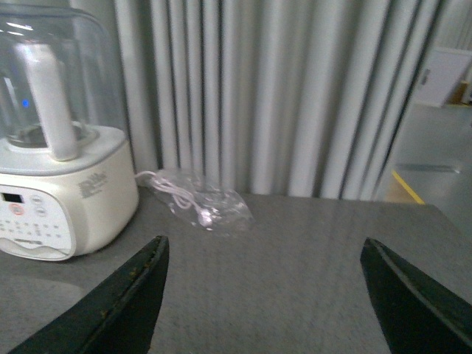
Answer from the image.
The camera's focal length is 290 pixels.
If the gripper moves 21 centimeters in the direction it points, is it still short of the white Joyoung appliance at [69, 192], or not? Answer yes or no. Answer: yes
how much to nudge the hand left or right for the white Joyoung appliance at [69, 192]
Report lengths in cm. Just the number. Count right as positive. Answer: -24.3
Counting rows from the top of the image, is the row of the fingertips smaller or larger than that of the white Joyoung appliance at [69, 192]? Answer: larger
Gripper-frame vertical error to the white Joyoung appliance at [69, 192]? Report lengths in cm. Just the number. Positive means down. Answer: 14.8
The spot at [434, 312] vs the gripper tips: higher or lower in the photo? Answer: lower
